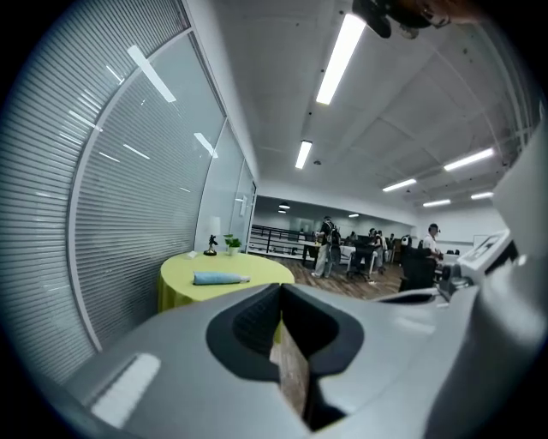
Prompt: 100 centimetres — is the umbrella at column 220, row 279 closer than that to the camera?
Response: Yep

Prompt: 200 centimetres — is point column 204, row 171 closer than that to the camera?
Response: Yep

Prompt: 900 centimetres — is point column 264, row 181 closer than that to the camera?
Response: Yep

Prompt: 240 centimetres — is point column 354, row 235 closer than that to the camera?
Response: Nope

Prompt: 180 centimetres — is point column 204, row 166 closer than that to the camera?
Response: Yep

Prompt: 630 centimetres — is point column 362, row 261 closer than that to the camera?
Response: Yep

